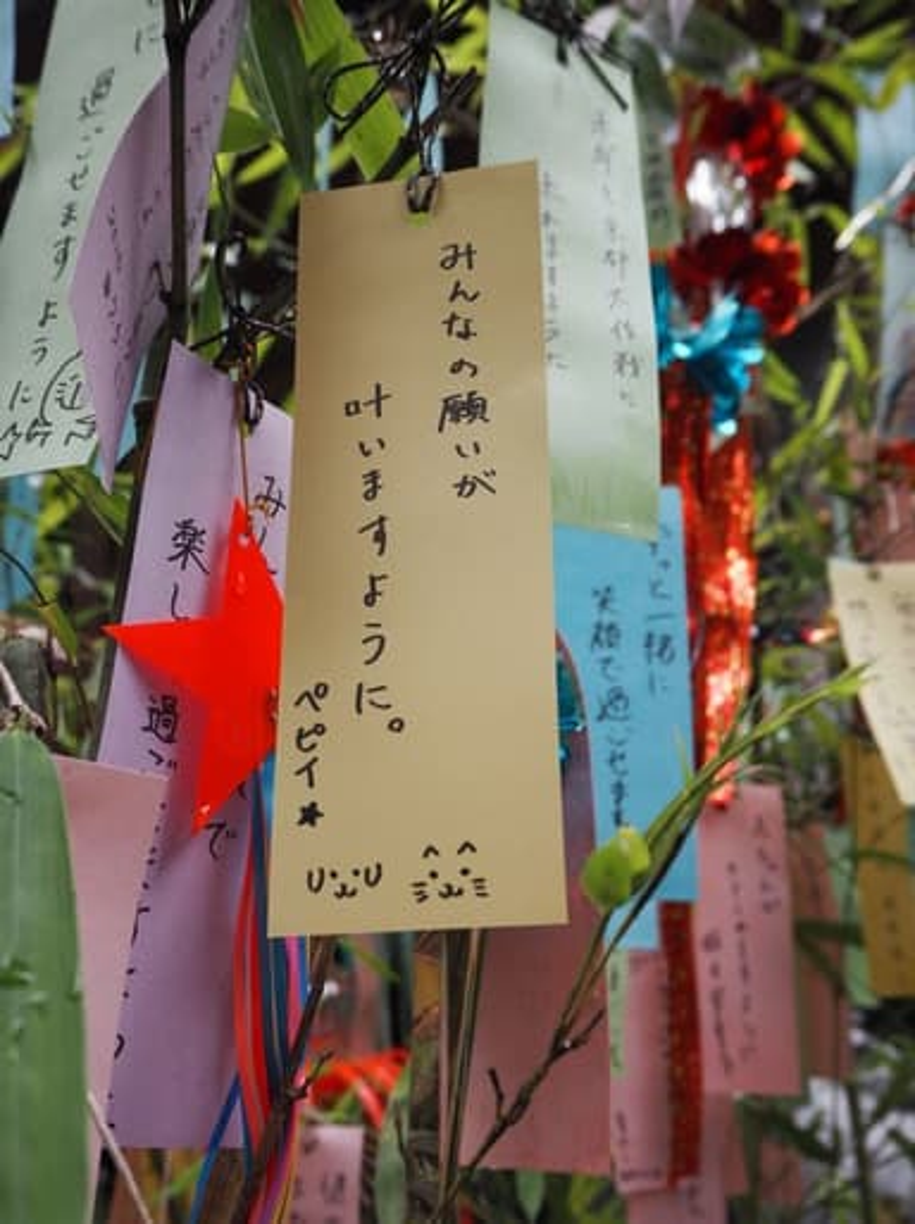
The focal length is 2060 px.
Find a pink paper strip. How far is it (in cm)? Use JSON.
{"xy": [165, 741], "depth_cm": 44.0}
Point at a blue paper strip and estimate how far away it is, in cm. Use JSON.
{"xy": [630, 679], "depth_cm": 58.9}
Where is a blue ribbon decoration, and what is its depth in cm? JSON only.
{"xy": [711, 348], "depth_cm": 69.4}
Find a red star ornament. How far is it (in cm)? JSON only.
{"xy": [222, 667], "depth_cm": 44.6}
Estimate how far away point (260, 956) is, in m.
0.447
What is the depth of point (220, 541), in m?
0.460
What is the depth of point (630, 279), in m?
0.514
